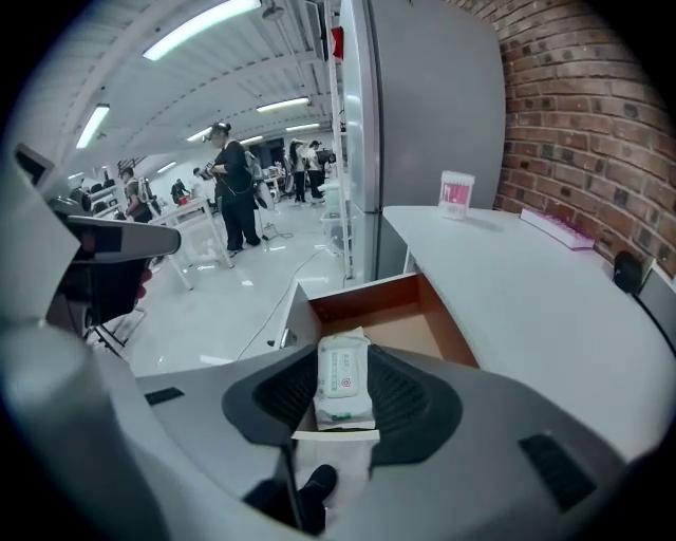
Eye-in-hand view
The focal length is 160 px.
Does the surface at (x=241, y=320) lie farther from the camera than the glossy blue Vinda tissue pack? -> I'd need a view that shows the glossy blue Vinda tissue pack, and this one doesn't.
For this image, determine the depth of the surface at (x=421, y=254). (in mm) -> Roughly 163 mm.
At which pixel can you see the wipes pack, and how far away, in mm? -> (x=343, y=379), 266 mm
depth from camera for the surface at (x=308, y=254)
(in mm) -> It's roughly 1698 mm from the lens.
